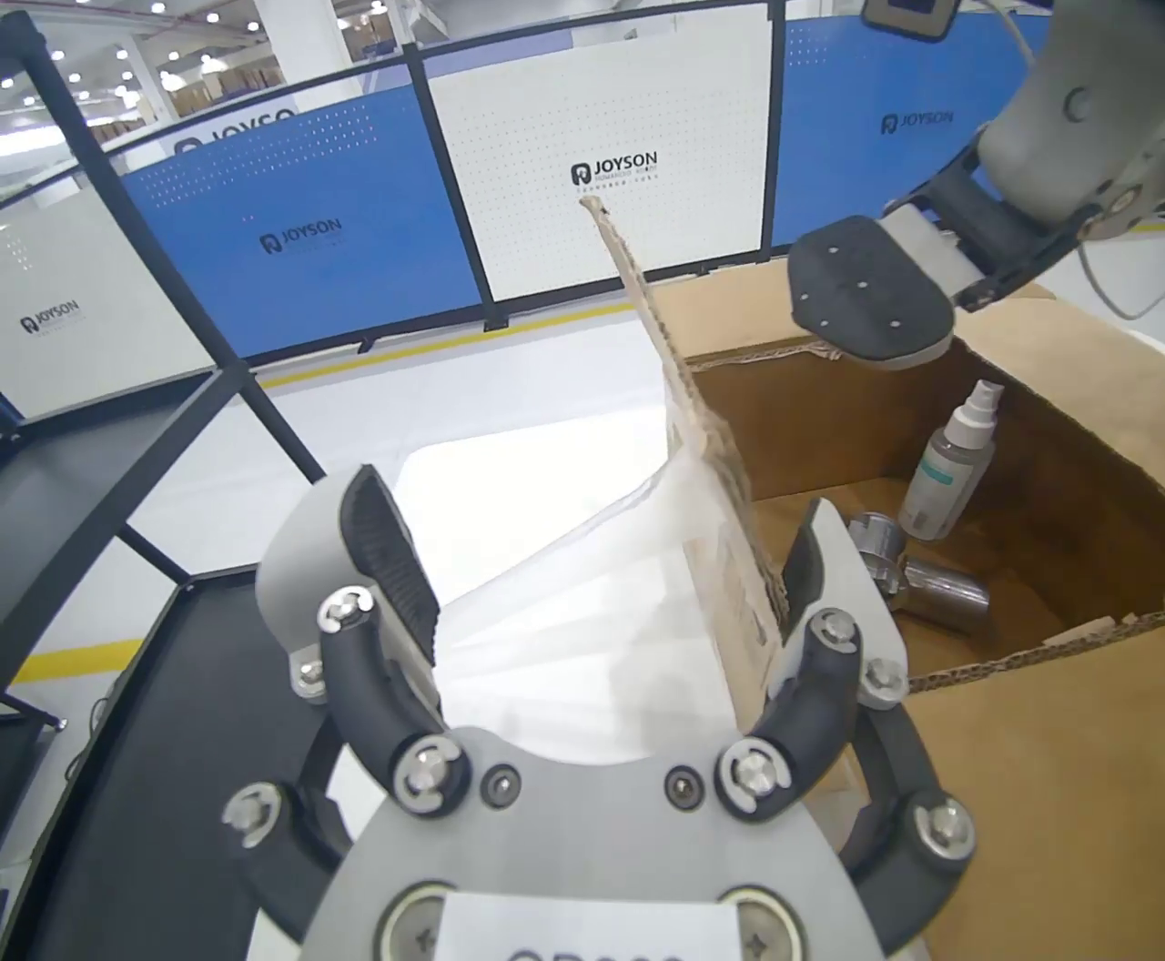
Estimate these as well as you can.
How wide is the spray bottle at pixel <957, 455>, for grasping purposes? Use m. 0.039 m.
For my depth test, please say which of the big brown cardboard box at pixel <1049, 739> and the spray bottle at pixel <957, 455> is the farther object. The spray bottle.
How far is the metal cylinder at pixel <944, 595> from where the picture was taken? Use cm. 27.6 cm.
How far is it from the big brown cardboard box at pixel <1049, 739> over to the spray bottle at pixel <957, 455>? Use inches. 8.8 in.
